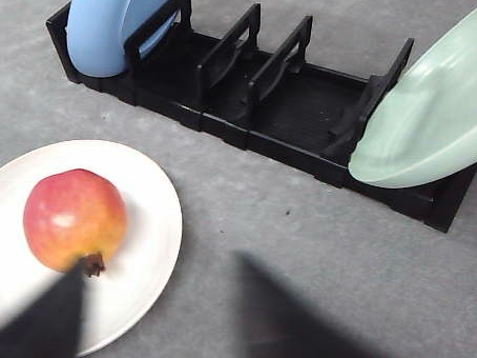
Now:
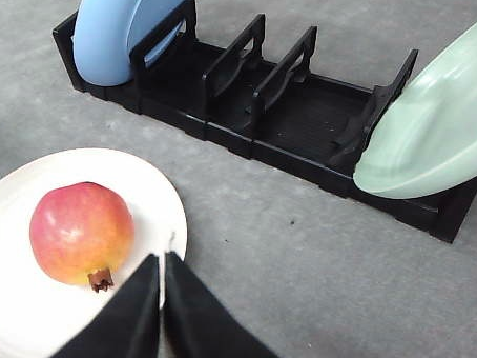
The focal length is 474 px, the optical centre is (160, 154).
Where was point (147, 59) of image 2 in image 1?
[142, 50]
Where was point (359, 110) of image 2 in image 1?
[355, 99]
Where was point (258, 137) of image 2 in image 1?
[254, 128]
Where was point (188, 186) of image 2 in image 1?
[183, 178]
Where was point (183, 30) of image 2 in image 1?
[178, 20]
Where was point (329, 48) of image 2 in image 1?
[325, 38]
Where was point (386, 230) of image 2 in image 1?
[381, 219]
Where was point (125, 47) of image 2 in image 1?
[119, 38]
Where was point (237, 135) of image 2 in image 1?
[233, 125]
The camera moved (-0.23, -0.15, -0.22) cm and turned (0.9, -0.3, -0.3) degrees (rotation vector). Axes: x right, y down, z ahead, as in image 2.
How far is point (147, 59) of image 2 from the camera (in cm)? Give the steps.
In image 1: (142, 50)
Lens distortion: small
Corrected for the turn = (142, 50) rotated by (-0.9, 0.3, 0.3) degrees = (145, 58)
Shift in x = 145 - 147 = -2 px, too small to triangulate
Estimated depth ≈ 48.8 cm
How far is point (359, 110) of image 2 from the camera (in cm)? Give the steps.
In image 1: (355, 99)
Lens distortion: small
Corrected for the turn = (355, 99) rotated by (-0.9, 0.3, 0.3) degrees = (358, 107)
Shift in y = 107 - 110 = -3 px, too small to triangulate
Estimated depth ≈ 45.1 cm
